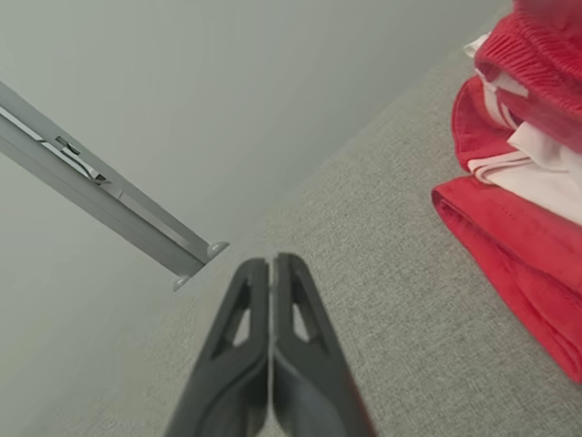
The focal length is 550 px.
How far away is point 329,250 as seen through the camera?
12.53 inches

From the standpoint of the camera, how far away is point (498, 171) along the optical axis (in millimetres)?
231

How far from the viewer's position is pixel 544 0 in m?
0.20

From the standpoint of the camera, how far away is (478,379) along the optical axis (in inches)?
7.93

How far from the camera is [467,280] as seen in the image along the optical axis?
9.10 inches

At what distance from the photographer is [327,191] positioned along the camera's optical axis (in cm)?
36.9

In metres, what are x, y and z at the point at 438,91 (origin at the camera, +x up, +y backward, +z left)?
(0.082, -0.349, -0.094)

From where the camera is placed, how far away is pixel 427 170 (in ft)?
0.97

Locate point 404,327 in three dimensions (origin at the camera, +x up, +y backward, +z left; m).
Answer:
(-0.047, -0.239, -0.047)

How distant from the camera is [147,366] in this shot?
1.337 feet

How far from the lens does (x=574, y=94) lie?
19.0cm

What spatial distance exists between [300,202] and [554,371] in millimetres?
228

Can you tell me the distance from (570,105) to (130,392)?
349 mm

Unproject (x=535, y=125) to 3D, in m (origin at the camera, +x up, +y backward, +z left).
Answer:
(0.037, -0.217, -0.096)
